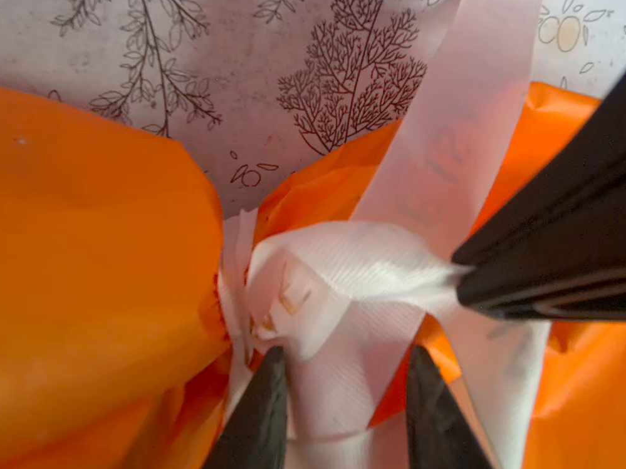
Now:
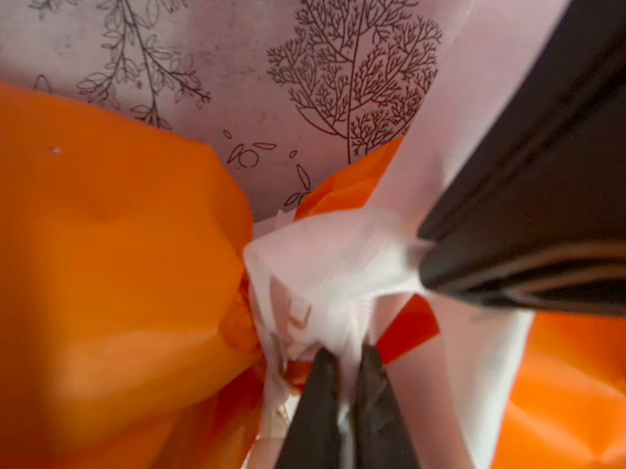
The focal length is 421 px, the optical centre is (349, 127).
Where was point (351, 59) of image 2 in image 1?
[352, 90]
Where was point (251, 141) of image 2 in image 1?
[255, 162]
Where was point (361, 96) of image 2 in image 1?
[357, 124]
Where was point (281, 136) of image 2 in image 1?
[283, 158]
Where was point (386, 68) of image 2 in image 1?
[381, 100]
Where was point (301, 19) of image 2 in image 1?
[311, 53]
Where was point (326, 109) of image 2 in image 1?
[325, 135]
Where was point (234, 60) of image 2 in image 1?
[247, 86]
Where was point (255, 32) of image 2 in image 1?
[269, 61]
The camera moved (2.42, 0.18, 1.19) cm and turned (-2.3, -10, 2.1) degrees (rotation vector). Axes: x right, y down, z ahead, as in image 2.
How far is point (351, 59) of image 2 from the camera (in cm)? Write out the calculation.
In image 1: (352, 90)
Lens distortion: small
Corrected for the turn = (352, 90) rotated by (2.3, 10, -2.1) degrees = (425, 71)
Disparity in x = 425 - 351 = 74 px
Pixels from centre = 425 - 349 = 76 px
Depth = (focal length * move right - pixels from centre * move ahead) / disparity = (421 * 2.42 - 76 * 1.19) / 74 = (1018.82 - 90.44) / 74 = 928.38 / 74 = 12.5 cm
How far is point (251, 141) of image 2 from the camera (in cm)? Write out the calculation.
In image 1: (255, 162)
Lens distortion: small
Corrected for the turn = (255, 162) rotated by (2.3, 10, -2.1) degrees = (331, 146)
Disparity in x = 331 - 251 = 80 px
Pixels from centre = 331 - 349 = -18 px
Depth = (focal length * move right - pixels from centre * move ahead) / disparity = (421 * 2.42 - (-18) * 1.19) / 80 = (1018.82 - (-21.42)) / 80 = 1040.24 / 80 = 13.0 cm
